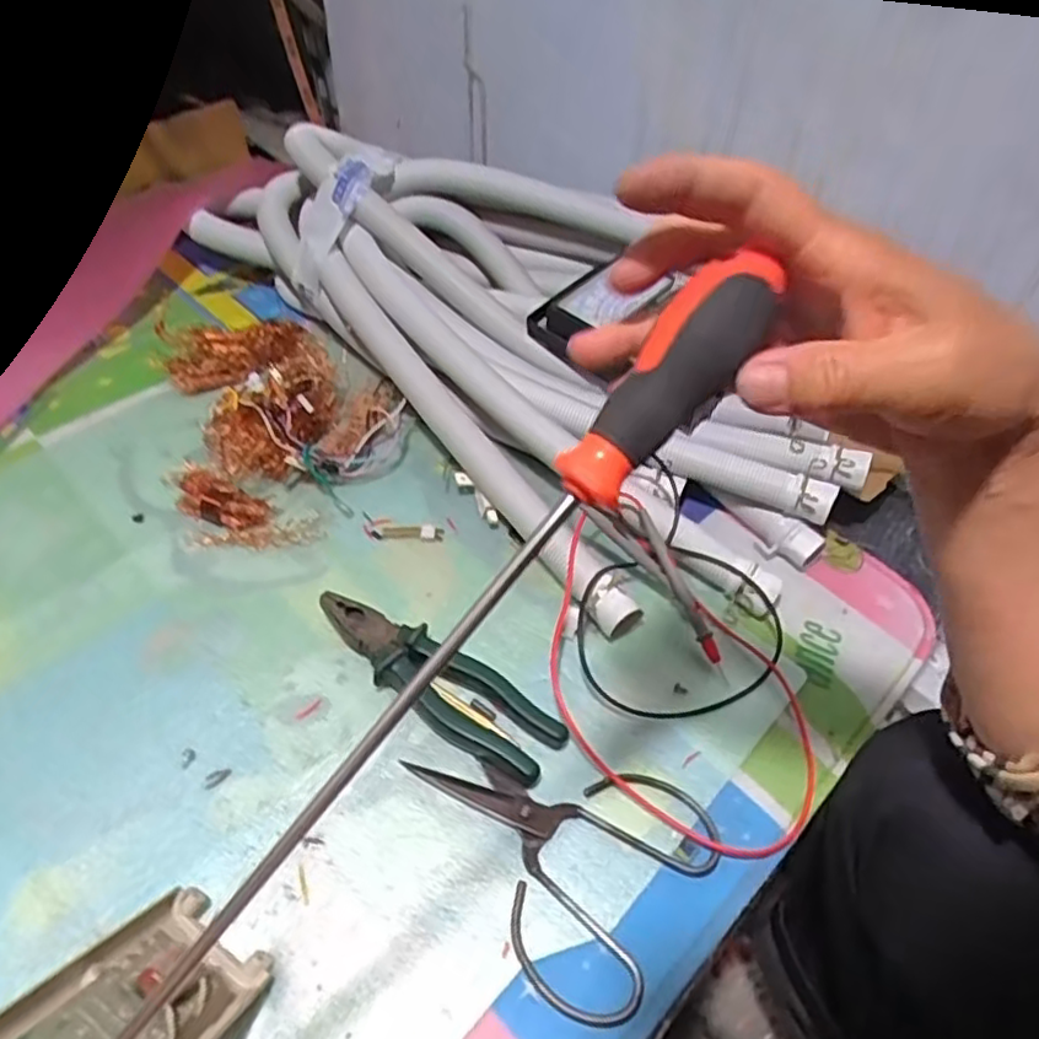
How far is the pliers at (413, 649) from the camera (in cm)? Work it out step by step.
Opposite edges: (319, 601), (540, 767)
Physical span across the line of sight ~ 19.1 cm
Apparent span = sqrt((540 - 319)**2 + (767 - 601)**2) = 276 px
Focal length ~ 770 px
Depth = focal length * physical span / apparent span = 770 * 19.1 / 276 = 53.3 cm
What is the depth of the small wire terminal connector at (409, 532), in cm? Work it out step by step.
Opposite edges: (366, 530), (444, 533)
Physical span across the line of sight ~ 6.4 cm
Apparent span = sqrt((444 - 366)**2 + (533 - 530)**2) = 78 px
Depth = focal length * physical span / apparent span = 770 * 6.4 / 78 = 63.2 cm
